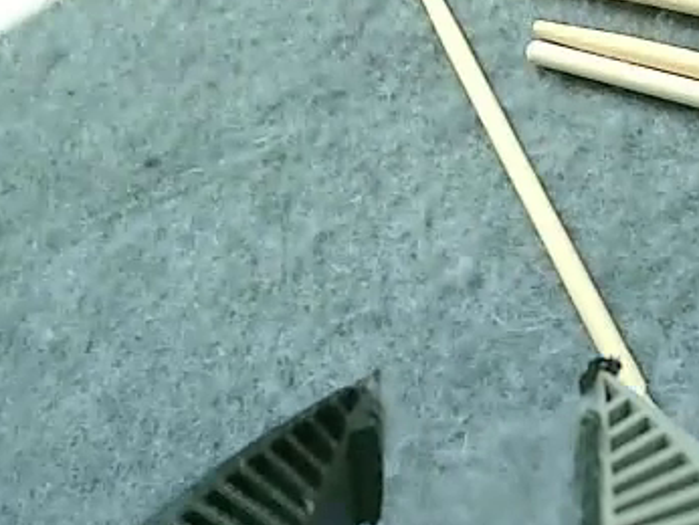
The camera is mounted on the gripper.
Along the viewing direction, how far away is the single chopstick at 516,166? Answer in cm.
approximately 21.1 cm
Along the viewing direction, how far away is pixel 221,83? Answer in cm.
approximately 27.1 cm
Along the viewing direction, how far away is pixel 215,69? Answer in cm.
approximately 27.3 cm
